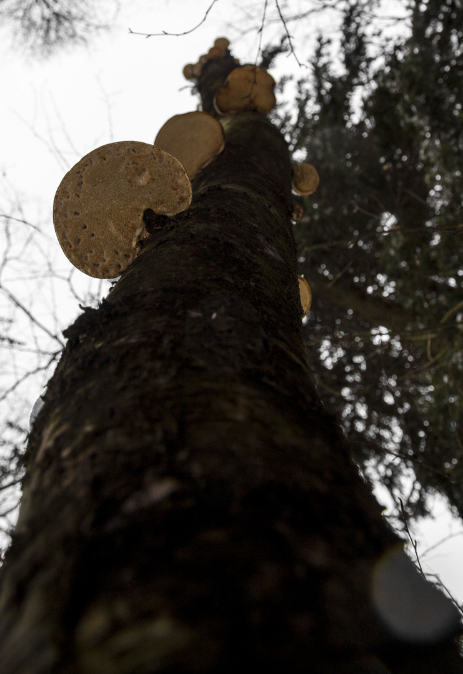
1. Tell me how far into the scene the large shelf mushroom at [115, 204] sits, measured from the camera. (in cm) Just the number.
50
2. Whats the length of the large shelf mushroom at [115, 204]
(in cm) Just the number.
15
